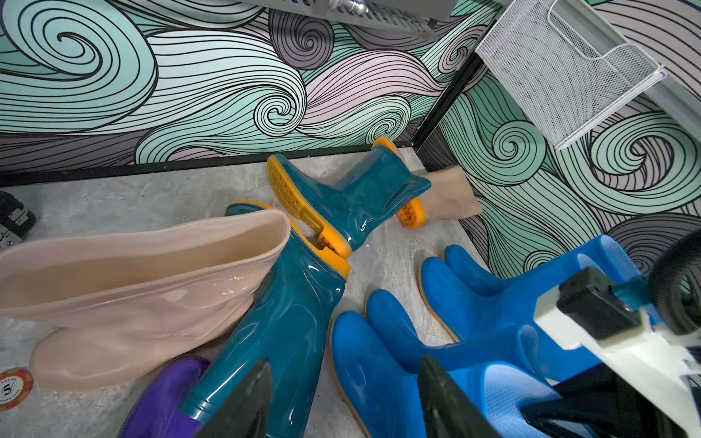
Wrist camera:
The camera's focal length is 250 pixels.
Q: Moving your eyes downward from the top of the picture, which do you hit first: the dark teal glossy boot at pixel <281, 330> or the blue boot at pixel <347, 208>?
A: the blue boot
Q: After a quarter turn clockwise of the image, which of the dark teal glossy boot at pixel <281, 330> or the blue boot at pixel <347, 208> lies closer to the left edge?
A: the dark teal glossy boot
